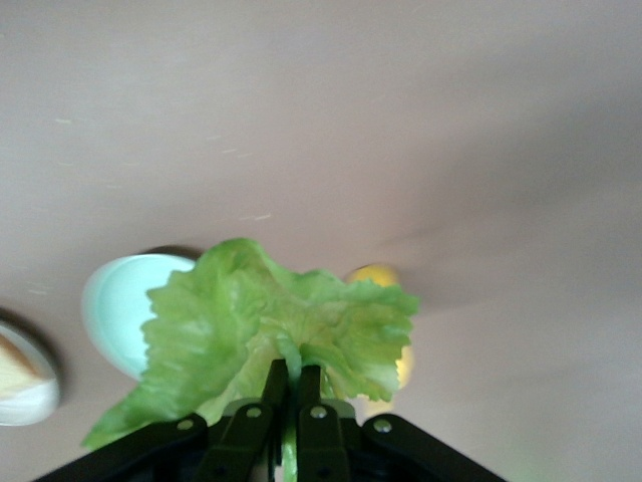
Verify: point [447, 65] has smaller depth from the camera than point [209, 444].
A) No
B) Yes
A) No
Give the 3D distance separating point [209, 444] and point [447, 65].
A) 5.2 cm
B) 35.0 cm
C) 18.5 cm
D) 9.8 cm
B) 35.0 cm
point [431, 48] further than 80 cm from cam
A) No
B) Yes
A) No
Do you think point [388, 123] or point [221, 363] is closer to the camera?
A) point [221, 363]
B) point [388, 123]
A) point [221, 363]
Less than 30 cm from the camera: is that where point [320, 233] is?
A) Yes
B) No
B) No
